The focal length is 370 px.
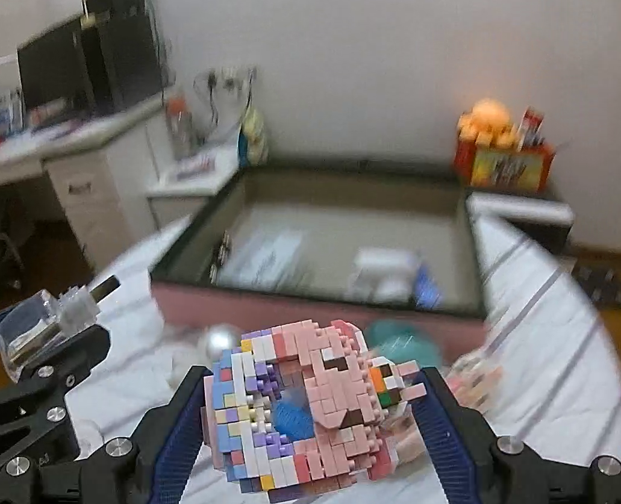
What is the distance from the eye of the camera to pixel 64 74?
1208mm

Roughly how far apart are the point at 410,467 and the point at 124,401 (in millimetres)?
222

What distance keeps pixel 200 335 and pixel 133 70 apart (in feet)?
4.036

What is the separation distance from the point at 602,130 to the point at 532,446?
149.8cm

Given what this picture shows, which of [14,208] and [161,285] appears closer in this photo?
[161,285]

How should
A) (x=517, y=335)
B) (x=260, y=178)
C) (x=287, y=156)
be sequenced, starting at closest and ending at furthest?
(x=517, y=335) < (x=260, y=178) < (x=287, y=156)

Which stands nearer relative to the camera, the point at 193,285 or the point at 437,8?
the point at 193,285

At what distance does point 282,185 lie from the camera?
47.7 centimetres

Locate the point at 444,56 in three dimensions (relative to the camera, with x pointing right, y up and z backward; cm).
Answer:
(46.8, 70.2, -112.6)

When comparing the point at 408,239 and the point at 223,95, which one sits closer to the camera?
the point at 408,239

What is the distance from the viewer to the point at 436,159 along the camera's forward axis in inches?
53.76

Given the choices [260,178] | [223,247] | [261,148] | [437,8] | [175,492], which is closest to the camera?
[175,492]

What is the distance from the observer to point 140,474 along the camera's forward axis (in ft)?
0.205

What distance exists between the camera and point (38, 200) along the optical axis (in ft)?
6.475

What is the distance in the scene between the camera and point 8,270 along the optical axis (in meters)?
1.459

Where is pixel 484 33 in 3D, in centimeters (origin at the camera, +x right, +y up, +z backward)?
(60.4, 78.2, -103.7)

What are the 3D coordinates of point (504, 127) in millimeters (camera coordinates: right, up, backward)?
(625, 416, -1042)

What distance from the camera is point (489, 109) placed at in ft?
3.428

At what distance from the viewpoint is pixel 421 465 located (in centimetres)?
20.3

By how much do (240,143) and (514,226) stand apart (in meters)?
0.970

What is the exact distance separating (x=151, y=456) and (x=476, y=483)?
0.070m

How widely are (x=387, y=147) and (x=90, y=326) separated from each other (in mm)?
1367

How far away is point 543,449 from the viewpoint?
0.194m
